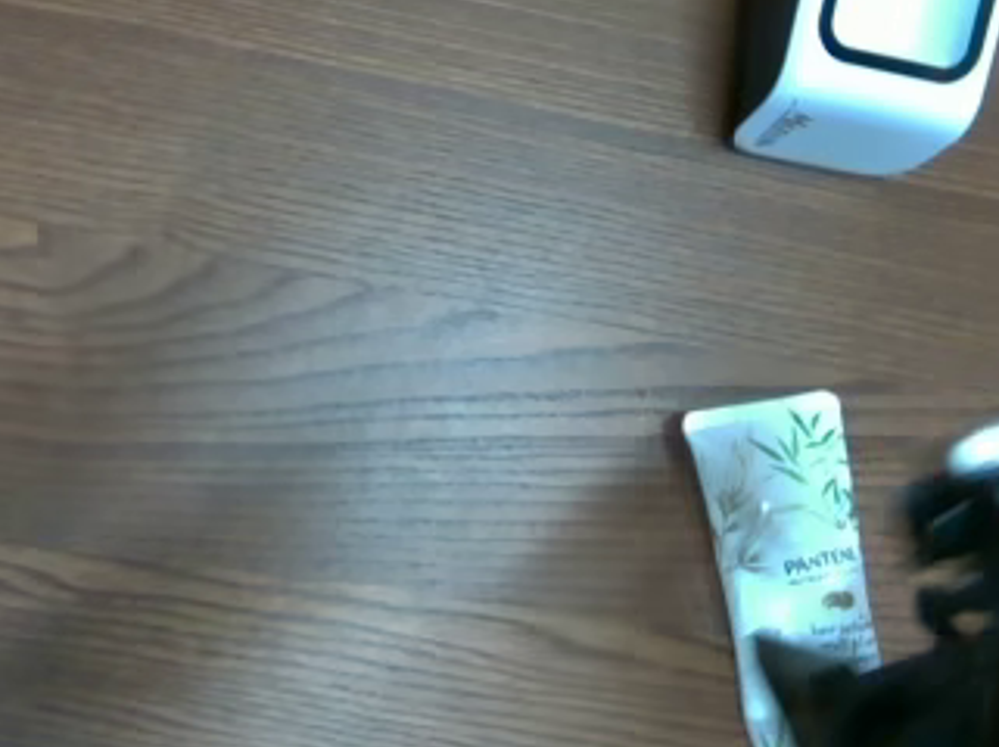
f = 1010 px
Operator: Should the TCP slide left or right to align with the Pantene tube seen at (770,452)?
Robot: right
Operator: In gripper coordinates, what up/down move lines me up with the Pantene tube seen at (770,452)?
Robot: down 17.9 cm
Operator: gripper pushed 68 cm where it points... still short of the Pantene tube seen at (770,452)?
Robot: nope
